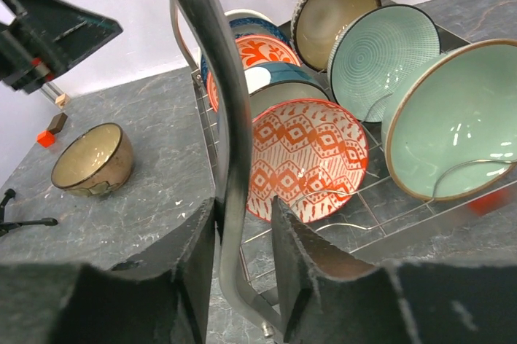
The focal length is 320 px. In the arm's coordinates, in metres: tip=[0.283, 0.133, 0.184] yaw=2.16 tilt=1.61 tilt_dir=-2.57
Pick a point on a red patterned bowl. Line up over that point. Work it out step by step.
Red patterned bowl: at (310, 152)
Going straight down, the gripper lands at: (324, 315)
Error right in the picture ~ 0.021 m, after correcting for the viewing angle (in raw pixels, the point is left of the landing spot)
Error up in the picture ~ 0.125 m
Picture right, in the arm's axes = (cos(yaw), sin(yaw)) = (cos(2.16), sin(2.16)) = (-0.556, 0.831)
Picture up, in the arm's axes = (-sin(yaw), cos(yaw)) = (-0.831, -0.556)
Move = error right * picture right + error up * picture up = 0.021 * (-0.556, 0.831) + 0.125 * (-0.831, -0.556) = (-0.116, -0.052) m
Goal = tip + move = (0.283, 0.133) + (-0.116, -0.052) = (0.167, 0.081) m
Distance to move = sqrt((-0.116)**2 + (-0.052)**2) = 0.127 m
Already lined up (within 0.02 m)? 0.127 >= 0.02, so no
